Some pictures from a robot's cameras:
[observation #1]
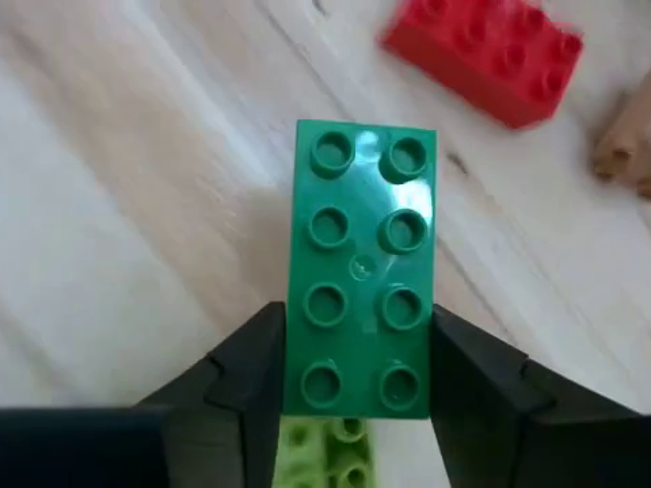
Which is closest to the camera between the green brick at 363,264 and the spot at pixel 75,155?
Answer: Going with the green brick at 363,264.
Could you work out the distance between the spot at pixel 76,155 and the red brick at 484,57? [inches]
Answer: That's roughly 5.2 inches.
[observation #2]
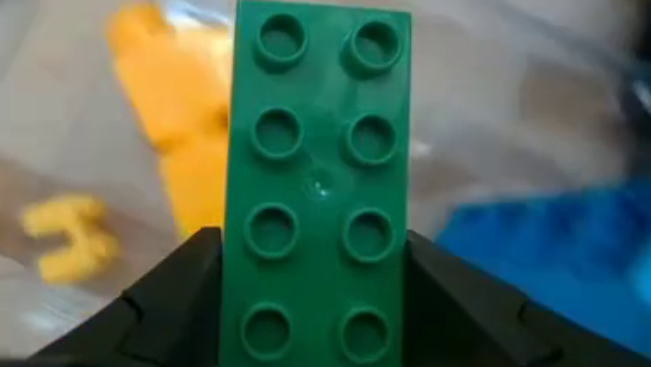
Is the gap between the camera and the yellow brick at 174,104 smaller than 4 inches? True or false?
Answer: False.
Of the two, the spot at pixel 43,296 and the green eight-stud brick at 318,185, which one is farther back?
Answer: It would be the spot at pixel 43,296.
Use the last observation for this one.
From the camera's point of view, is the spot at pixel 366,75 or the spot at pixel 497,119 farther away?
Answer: The farther one is the spot at pixel 497,119.
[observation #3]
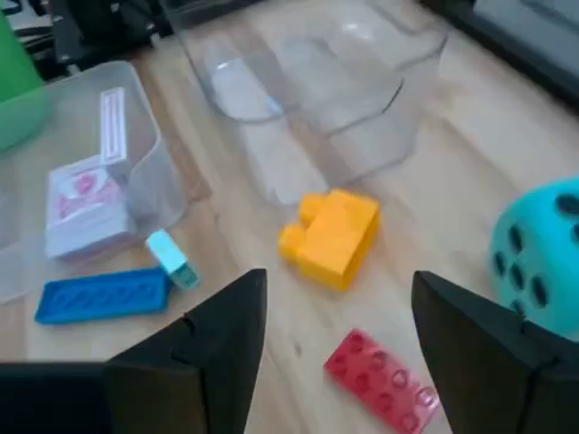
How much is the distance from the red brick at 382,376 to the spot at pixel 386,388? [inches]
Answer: My estimate is 0.3 inches.
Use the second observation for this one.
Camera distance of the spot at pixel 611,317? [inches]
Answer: That's 5.8 inches.
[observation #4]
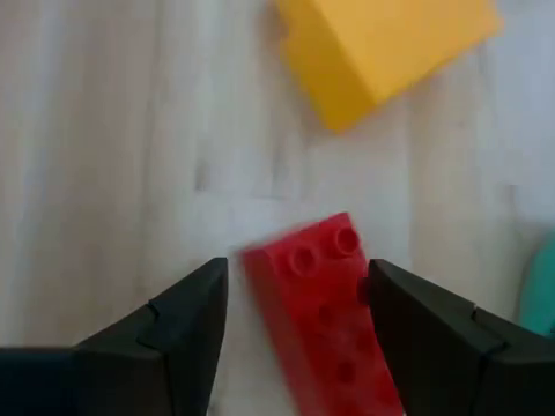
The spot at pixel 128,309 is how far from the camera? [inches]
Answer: It's about 4.4 inches away.
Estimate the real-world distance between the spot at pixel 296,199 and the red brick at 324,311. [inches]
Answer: 1.6 inches or so.
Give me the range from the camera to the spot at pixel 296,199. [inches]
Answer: About 5.2 inches from the camera.
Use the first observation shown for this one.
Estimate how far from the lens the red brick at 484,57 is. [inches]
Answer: The depth is 5.7 inches.
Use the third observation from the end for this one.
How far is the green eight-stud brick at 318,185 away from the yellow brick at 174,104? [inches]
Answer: Somewhere around 4.9 inches.
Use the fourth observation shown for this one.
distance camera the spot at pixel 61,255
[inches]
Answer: Somewhere near 4.2 inches.
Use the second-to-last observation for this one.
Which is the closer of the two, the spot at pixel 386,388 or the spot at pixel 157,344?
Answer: That's the spot at pixel 157,344.
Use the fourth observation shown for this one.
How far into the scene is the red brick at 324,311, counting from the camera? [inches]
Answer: Around 4.3 inches.
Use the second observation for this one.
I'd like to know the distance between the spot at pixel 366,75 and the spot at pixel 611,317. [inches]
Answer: 3.7 inches or so.
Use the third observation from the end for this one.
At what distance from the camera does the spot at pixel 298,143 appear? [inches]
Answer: About 3.7 inches.
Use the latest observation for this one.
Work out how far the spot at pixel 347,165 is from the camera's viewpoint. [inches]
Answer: Its depth is about 5.6 inches.
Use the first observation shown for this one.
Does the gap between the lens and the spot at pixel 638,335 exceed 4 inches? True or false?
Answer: True.
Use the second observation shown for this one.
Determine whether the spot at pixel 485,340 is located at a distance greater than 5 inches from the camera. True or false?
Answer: False.
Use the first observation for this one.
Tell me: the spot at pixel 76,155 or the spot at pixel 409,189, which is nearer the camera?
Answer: The closer one is the spot at pixel 409,189.
